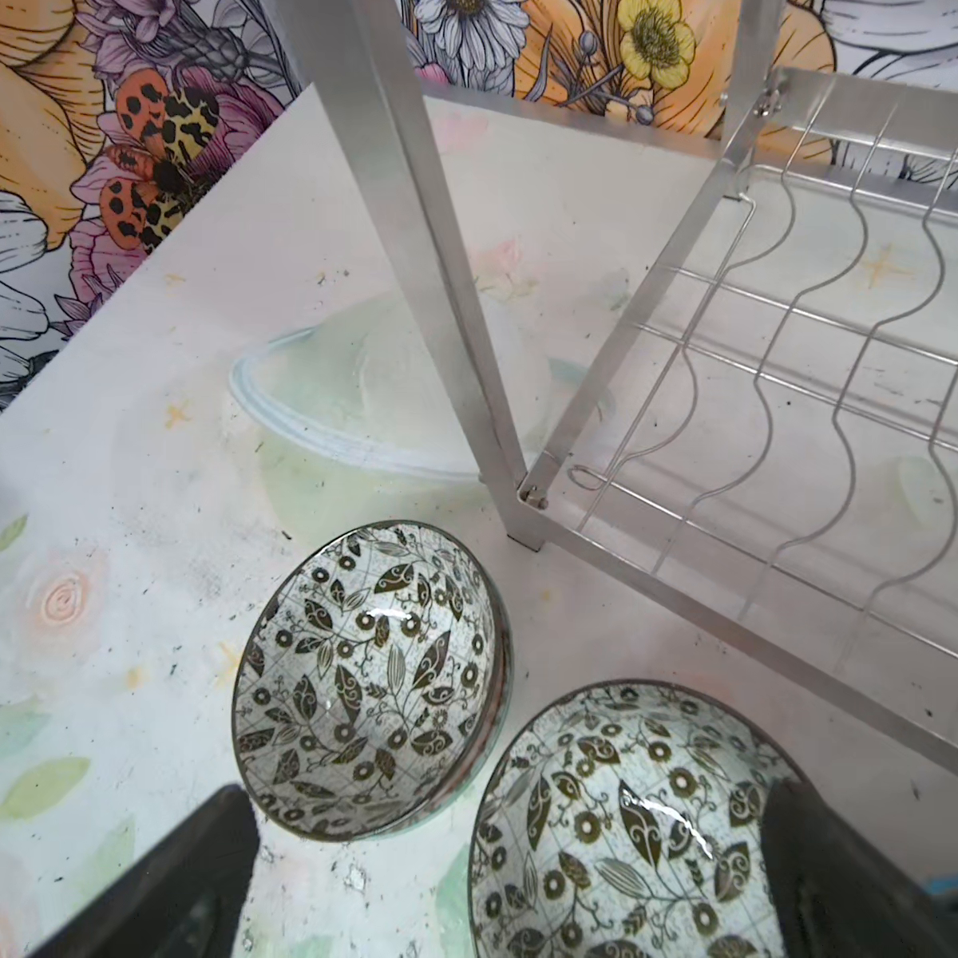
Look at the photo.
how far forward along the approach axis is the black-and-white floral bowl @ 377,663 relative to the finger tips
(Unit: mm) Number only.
146
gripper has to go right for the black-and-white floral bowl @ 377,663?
No.
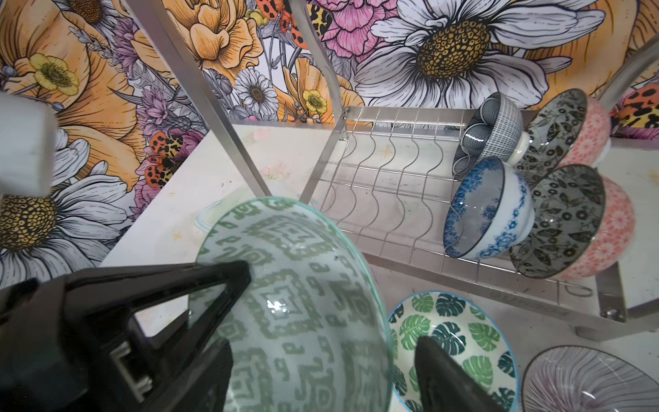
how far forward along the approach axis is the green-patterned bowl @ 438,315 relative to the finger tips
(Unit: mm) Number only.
137
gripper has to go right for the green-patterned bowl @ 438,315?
Yes.
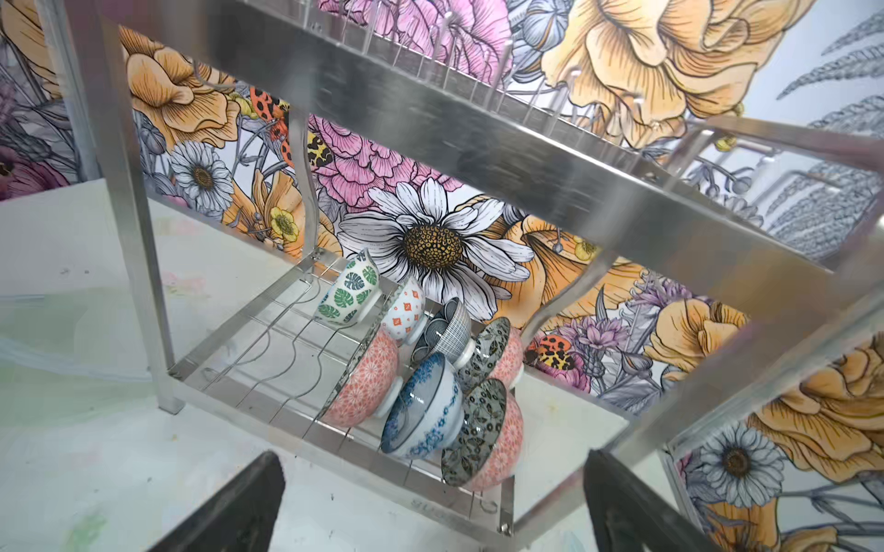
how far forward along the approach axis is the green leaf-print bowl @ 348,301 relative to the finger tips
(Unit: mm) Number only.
294
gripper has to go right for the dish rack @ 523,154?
Yes.
